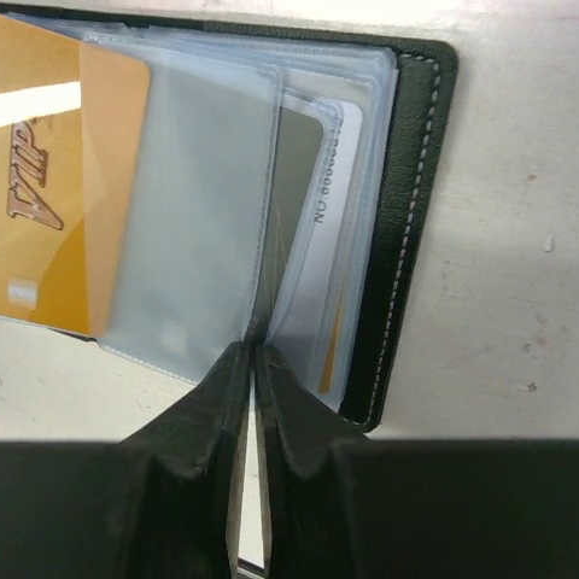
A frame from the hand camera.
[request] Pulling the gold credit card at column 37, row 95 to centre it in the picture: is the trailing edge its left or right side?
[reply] Left.
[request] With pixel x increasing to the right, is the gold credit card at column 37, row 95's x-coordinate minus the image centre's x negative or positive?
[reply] Negative.
